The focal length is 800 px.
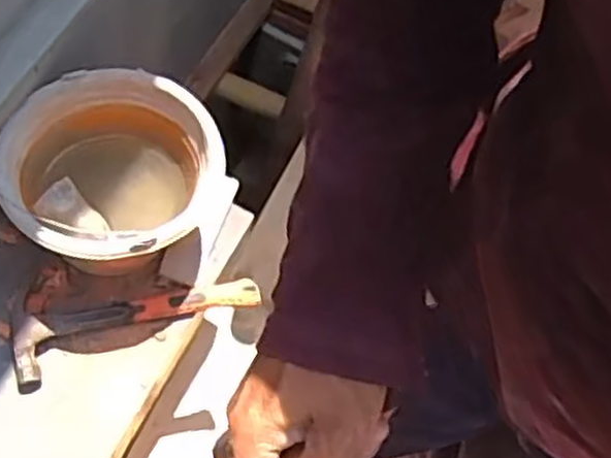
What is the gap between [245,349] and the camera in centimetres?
127.6

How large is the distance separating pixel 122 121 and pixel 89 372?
31.2cm

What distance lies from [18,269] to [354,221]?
0.670m

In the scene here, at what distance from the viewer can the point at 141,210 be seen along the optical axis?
3.244ft

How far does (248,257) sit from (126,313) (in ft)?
1.386

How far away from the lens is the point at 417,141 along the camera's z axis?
41.1cm

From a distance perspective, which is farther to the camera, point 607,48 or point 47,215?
point 47,215

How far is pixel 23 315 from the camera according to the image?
0.898m

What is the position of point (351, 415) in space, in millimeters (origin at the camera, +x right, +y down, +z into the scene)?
(19, 87, 387)

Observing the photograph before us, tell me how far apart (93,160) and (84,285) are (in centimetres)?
15.5

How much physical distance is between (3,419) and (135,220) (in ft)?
0.946

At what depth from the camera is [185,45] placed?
1.555m

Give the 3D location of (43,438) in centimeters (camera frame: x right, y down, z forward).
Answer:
(-30.3, 24.4, 88.9)

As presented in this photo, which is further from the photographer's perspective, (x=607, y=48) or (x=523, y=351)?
(x=523, y=351)

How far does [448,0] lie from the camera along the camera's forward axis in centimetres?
39.4

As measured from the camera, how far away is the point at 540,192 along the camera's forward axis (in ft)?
1.261

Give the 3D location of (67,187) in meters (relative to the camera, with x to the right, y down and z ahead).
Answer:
(-0.278, -0.050, 0.901)

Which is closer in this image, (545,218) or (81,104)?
(545,218)

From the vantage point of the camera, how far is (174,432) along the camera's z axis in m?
1.187

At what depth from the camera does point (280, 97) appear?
1.636 meters

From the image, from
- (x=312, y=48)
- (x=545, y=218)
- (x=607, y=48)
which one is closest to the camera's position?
(x=607, y=48)

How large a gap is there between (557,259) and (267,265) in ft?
3.311

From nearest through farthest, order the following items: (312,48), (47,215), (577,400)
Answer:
(577,400)
(47,215)
(312,48)
